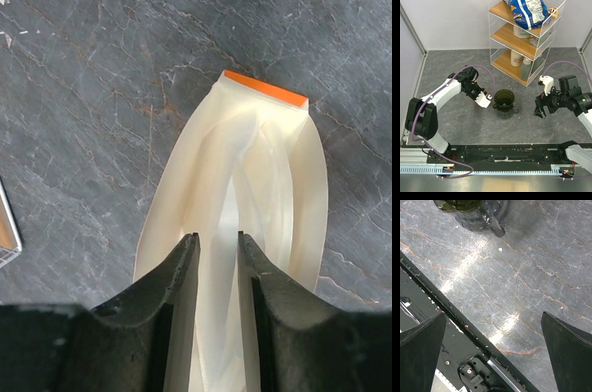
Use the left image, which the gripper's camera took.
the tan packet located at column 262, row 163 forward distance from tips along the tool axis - 5 centimetres
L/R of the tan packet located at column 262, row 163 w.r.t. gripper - right
